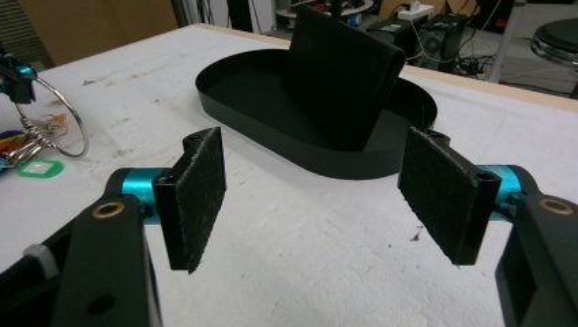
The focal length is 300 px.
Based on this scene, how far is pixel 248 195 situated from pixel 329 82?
139mm

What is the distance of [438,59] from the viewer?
159.2 cm

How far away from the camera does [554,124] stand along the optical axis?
28.6 centimetres

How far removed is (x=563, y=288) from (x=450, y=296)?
13.9cm

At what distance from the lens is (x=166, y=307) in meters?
0.18

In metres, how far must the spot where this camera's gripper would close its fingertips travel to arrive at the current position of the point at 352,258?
0.10

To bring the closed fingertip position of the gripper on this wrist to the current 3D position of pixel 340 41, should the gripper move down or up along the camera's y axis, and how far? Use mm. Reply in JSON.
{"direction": "up", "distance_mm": 122}

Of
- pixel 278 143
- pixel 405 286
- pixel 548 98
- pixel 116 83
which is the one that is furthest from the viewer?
pixel 116 83

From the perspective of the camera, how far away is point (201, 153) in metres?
0.09

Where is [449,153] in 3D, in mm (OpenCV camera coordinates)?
(47, -3, 86)

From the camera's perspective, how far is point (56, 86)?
1.560ft

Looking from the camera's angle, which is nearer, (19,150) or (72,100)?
(19,150)

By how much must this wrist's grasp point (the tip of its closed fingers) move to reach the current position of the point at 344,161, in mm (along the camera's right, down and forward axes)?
(36, -8, 125)

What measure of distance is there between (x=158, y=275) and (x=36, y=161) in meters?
0.23

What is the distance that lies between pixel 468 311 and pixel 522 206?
126mm

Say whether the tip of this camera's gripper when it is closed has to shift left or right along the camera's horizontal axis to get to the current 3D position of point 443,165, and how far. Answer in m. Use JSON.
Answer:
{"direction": "right", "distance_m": 0.036}

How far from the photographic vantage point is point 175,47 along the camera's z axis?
590 mm

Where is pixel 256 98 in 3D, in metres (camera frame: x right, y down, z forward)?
(-0.040, -0.082, 0.377)

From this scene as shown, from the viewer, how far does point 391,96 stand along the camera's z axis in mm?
339

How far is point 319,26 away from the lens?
31.4cm

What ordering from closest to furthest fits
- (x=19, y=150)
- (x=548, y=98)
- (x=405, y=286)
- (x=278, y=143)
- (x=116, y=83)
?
1. (x=405, y=286)
2. (x=278, y=143)
3. (x=19, y=150)
4. (x=548, y=98)
5. (x=116, y=83)

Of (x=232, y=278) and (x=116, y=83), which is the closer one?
(x=232, y=278)

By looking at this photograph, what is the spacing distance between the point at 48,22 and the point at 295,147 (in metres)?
2.01

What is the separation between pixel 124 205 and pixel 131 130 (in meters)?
0.31

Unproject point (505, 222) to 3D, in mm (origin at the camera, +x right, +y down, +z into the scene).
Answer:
(150, 41, 204)

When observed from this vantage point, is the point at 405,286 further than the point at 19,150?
No

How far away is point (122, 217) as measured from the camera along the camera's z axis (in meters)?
0.07
